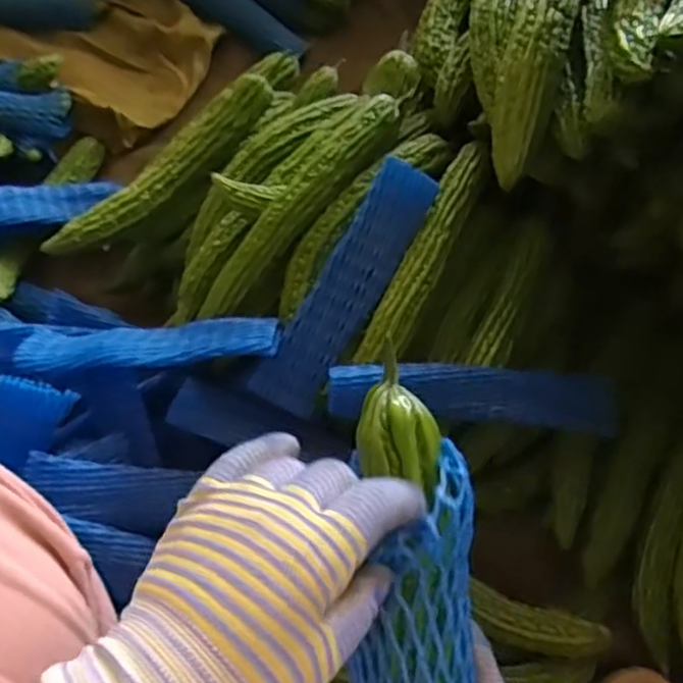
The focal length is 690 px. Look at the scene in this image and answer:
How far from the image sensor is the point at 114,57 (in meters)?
0.989

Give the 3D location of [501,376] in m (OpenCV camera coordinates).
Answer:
(0.133, 0.029, 0.579)

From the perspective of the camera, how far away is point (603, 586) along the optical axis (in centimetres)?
61.8

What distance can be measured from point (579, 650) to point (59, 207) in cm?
68.8

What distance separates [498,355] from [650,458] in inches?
7.21

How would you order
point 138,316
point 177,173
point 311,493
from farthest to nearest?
point 138,316 > point 177,173 > point 311,493

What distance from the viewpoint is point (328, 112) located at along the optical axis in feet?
2.364

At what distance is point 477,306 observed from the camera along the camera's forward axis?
25.13 inches

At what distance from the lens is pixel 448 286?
2.090 feet

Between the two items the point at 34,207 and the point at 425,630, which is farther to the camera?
the point at 34,207

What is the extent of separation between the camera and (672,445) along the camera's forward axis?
0.637 m

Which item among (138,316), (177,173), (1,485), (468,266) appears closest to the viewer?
(1,485)

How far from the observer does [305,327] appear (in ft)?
1.964

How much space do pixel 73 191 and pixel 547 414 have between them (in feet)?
1.891

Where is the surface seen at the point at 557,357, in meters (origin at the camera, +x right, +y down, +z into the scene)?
(0.207, 0.015, 0.664)

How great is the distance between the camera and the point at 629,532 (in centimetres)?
62.5

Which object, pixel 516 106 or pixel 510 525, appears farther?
pixel 510 525

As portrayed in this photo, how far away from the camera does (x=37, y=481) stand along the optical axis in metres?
0.556

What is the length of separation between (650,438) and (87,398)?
0.525m

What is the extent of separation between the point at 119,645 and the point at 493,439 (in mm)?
476

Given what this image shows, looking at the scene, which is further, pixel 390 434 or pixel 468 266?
pixel 468 266

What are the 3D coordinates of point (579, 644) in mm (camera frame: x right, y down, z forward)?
(193, 246, 561)

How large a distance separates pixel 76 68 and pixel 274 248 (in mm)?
557
